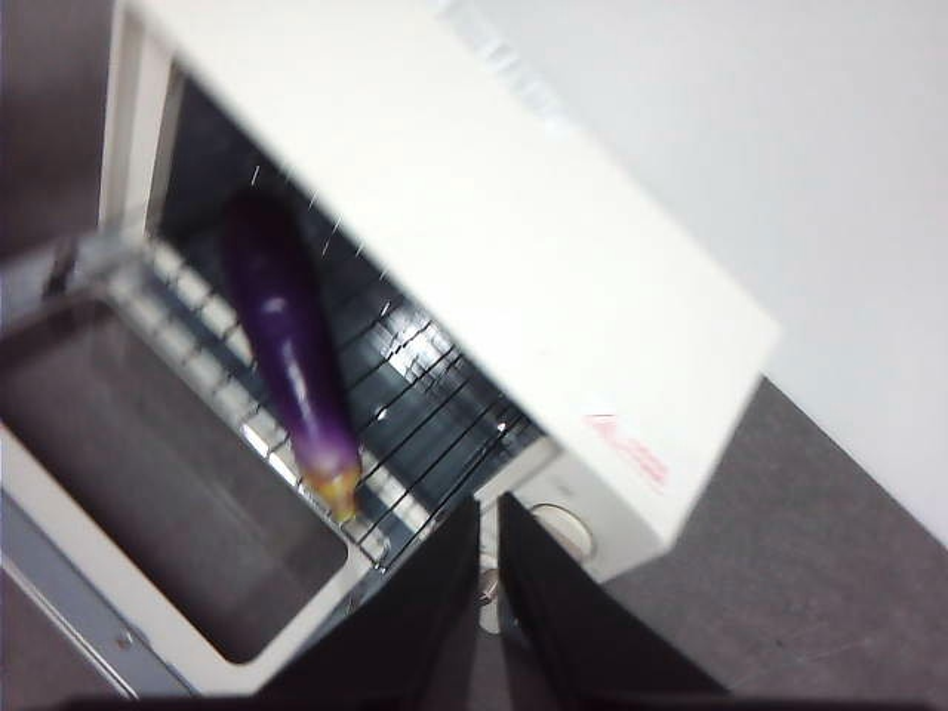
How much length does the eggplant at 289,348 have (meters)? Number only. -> 0.19
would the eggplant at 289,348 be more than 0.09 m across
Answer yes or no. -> no
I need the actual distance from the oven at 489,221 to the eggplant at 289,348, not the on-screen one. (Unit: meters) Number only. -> 0.13
